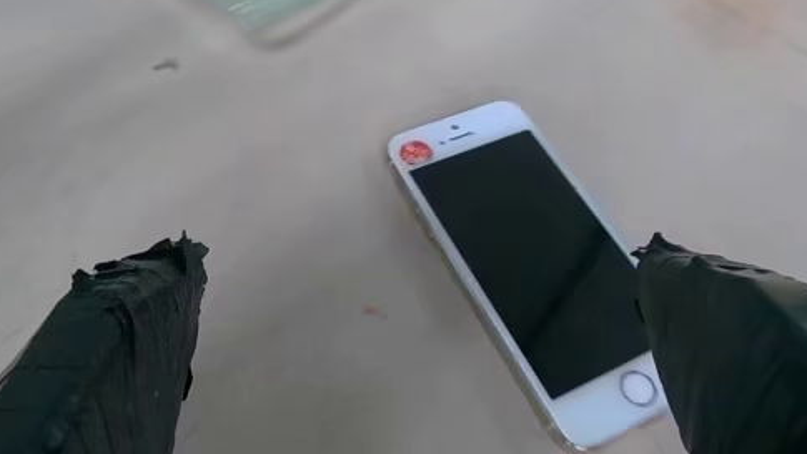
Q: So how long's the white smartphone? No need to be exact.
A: It's about 12 cm long.
